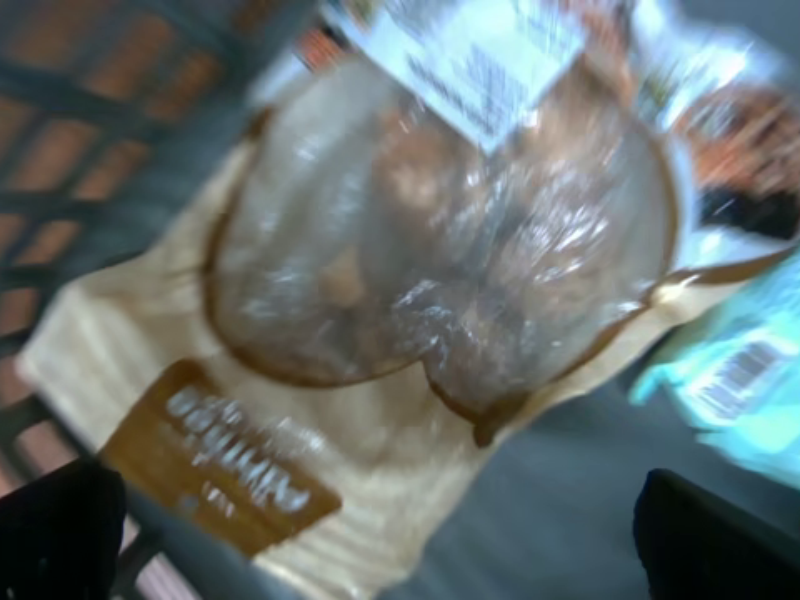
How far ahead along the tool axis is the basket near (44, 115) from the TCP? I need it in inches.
2.8 inches
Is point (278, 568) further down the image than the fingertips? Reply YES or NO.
YES
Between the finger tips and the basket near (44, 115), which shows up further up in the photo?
the basket near (44, 115)
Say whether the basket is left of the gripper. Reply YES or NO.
YES
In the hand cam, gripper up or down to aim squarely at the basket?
up
